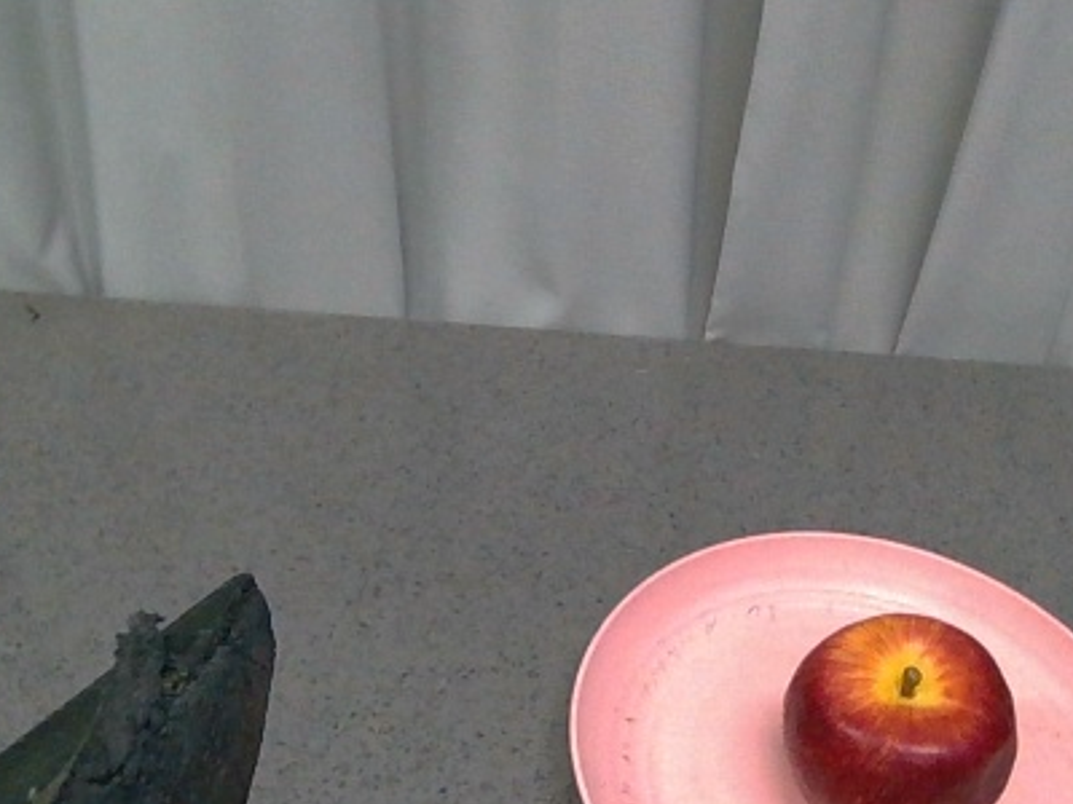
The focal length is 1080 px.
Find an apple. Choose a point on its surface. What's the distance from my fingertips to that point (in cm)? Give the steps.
Where the fingertips would meet: at (715, 609), depth ~ 10.2 cm
Apple: at (897, 706), depth ~ 36.1 cm
Ahead = object depth - fingertip depth = 36.1 - 10.2 = 25.9 cm
Right of the fingertips ~ 8.8 cm
Down from the fingertips ~ 8.0 cm
Straight-line distance = sqrt(ahead**2 + right**2 + down**2) = sqrt(25.9**2 + 8.8**2 + 8.0**2) = 28.5 cm
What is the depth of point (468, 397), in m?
0.64
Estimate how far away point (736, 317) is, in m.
0.70
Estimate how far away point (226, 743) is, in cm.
8.8
